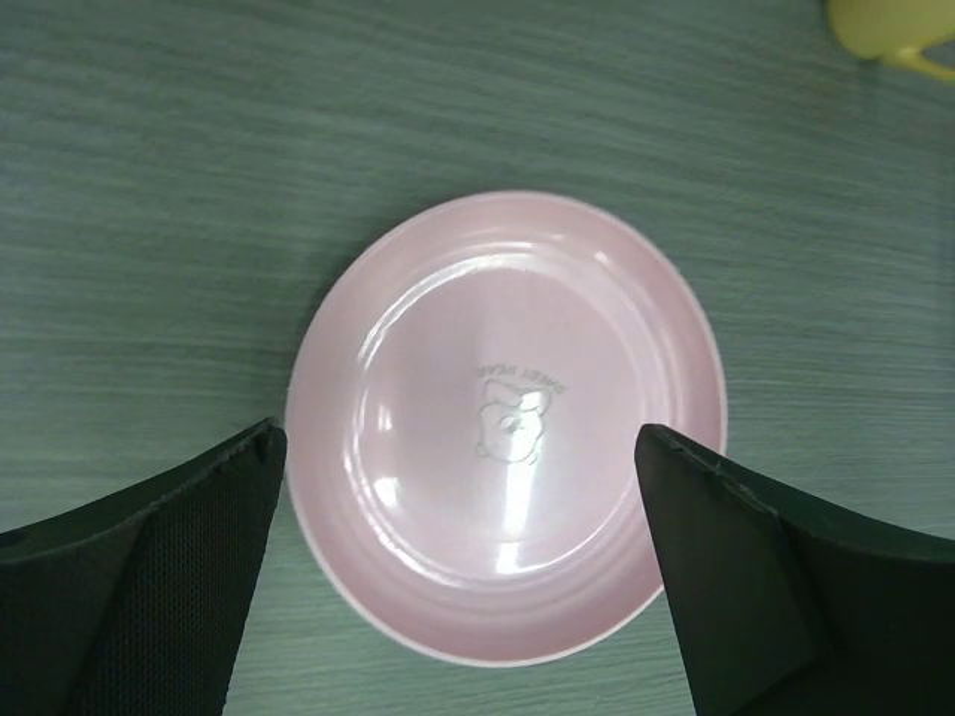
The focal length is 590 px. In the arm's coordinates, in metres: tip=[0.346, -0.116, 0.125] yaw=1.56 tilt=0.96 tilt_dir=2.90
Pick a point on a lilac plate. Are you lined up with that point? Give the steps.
Lilac plate: pixel (485, 364)
Spot straight below the gripper: (390, 414)
Error right in the picture ≈ 0.042 m
Error up in the picture ≈ 0.021 m
Picture right, in the arm's axes = (cos(yaw), sin(yaw)) = (cos(1.56), sin(1.56)) = (0.011, 1.000)
Picture up, in the arm's axes = (-sin(yaw), cos(yaw)) = (-1.000, 0.011)
Move = error right · picture right + error up · picture up = 0.042 · (0.011, 1.000) + 0.021 · (-1.000, 0.011) = (-0.021, 0.042) m
Goal = tip + move = (0.346, -0.116) + (-0.021, 0.042) = (0.325, -0.074) m
Distance to move = √((-0.021)² + 0.042²) = 0.047 m
Lined up (within 0.02 m)? 0.047 ≥ 0.02, so no
